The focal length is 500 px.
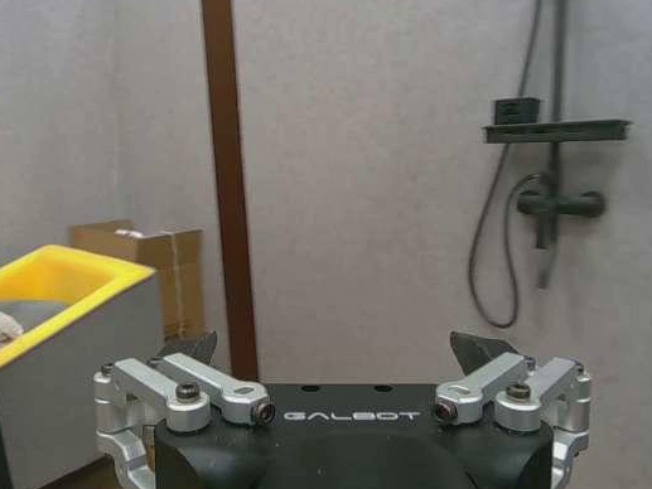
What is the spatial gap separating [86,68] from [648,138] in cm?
197.0

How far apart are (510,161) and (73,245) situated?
1754mm

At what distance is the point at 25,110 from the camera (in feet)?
6.257

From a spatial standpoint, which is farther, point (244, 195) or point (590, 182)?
point (244, 195)

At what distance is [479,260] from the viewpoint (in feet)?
4.335

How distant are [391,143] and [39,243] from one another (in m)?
1.517

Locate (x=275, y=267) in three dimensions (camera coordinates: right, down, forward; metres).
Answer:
(-0.187, 0.086, 1.845)

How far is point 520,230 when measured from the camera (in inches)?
48.62

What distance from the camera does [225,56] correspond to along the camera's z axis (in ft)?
6.004

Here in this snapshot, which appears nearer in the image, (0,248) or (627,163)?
(627,163)

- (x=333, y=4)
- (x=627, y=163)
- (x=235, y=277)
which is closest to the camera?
(x=627, y=163)

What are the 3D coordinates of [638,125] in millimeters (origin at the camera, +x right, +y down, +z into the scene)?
(654, -250, 1045)

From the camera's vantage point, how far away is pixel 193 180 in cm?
223.9

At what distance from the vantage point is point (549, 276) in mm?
1137

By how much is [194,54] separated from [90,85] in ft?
1.524

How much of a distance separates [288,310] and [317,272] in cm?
22.1

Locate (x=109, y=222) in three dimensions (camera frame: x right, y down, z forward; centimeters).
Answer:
(-94.4, -9.6, 212.9)

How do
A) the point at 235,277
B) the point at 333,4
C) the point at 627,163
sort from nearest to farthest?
the point at 627,163 → the point at 333,4 → the point at 235,277

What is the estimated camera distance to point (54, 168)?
1.992 m

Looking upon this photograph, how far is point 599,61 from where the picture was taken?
1.069 meters

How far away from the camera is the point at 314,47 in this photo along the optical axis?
5.100 ft

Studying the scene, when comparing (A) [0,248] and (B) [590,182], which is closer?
(B) [590,182]

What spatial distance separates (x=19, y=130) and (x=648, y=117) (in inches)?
82.17
